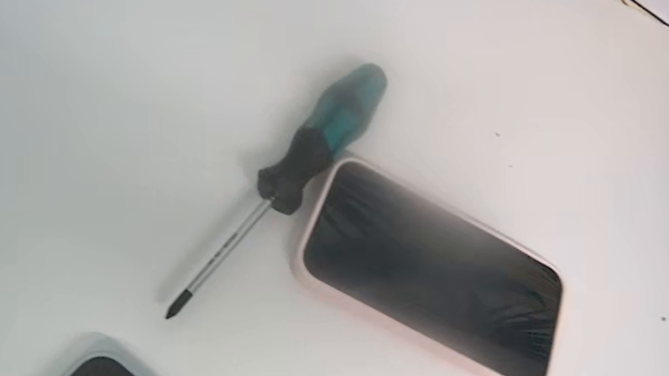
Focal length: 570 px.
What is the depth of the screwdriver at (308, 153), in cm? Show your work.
Real size ≈ 15.8 cm
Endpoints: (186, 303), (379, 68)
Apparent size = √((379 − 186)² + (303 − 68)²) = 304 px
Depth = focal length × real size ÷ apparent size = 570 × 15.8 ÷ 304 = 29.6 cm
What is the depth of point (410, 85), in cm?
35.3
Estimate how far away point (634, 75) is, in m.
0.421
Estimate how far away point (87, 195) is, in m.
0.270
